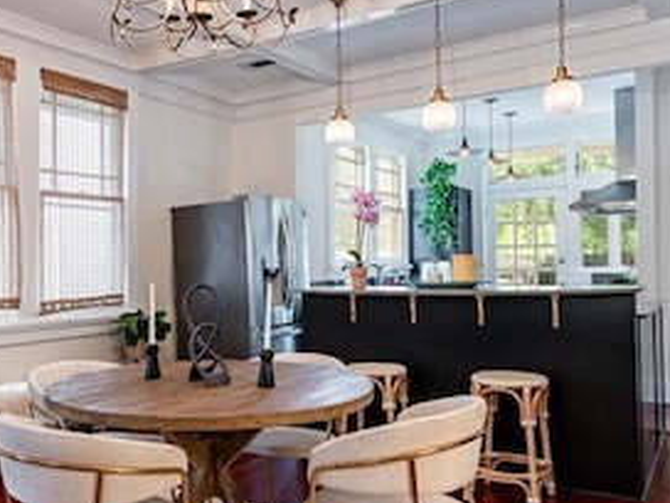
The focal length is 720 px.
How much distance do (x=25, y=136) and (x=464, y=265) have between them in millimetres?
2790

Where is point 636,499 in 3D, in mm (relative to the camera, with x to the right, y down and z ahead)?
(1403, 1191, 3677)

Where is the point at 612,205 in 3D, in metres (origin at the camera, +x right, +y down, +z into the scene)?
(2.21, -0.36, 6.40)

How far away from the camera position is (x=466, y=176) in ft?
31.2

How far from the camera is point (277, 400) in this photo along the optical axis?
2.21 meters

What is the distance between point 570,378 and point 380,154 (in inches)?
191

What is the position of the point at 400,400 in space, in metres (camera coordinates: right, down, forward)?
(0.33, 0.82, 4.03)

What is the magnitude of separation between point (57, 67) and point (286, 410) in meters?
3.47

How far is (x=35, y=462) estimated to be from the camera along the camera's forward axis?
5.58 feet

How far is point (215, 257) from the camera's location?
17.6ft

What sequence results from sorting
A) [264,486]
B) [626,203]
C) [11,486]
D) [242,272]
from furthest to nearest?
[626,203] > [242,272] > [264,486] > [11,486]

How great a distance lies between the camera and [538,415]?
3649mm

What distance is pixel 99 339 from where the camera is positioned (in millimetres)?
4881

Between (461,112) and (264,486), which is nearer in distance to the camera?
(264,486)

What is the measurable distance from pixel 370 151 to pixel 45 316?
14.7 ft

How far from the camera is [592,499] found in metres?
3.70

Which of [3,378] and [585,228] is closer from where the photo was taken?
[3,378]

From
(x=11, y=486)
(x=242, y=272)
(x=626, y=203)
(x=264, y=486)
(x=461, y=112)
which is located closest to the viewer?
(x=11, y=486)

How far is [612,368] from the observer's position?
3.77 meters

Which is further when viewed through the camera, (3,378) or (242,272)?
(242,272)

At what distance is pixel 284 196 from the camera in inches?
245

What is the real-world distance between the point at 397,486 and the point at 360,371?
1.90 metres

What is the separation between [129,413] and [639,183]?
5.14 m
